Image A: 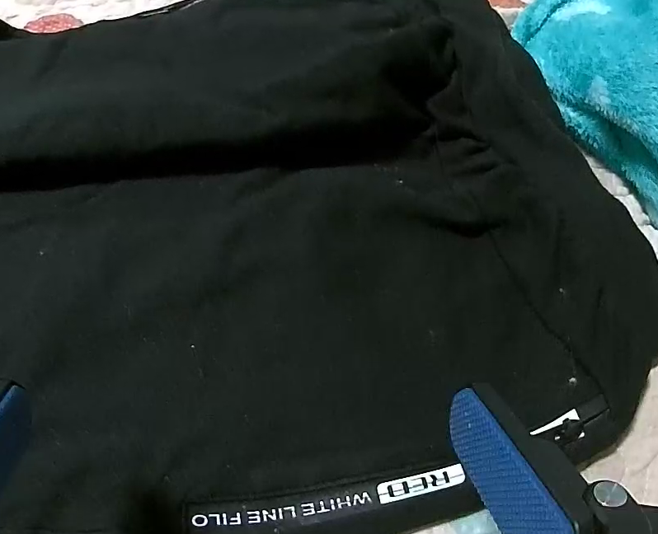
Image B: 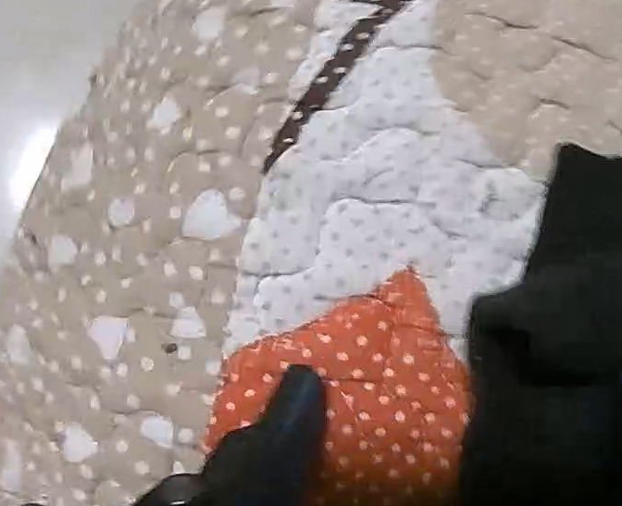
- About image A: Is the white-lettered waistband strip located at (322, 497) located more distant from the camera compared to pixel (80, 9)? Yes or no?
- no
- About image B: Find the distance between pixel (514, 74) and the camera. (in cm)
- 14.3 centimetres
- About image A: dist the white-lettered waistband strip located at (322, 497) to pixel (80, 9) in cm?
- 36.8 centimetres
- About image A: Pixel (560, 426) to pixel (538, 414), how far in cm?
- 0.9 centimetres
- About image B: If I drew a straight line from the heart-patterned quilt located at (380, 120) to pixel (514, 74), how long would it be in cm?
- 4.0 centimetres
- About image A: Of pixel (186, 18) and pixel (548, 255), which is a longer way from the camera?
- pixel (186, 18)
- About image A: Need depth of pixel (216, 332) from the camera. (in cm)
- 17.1 centimetres
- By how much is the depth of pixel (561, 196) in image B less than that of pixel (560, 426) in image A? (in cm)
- 2.3 centimetres
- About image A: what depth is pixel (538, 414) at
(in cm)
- 16.1 centimetres
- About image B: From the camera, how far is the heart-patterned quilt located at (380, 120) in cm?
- 14.0 centimetres
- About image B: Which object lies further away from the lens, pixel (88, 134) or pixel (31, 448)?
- pixel (88, 134)
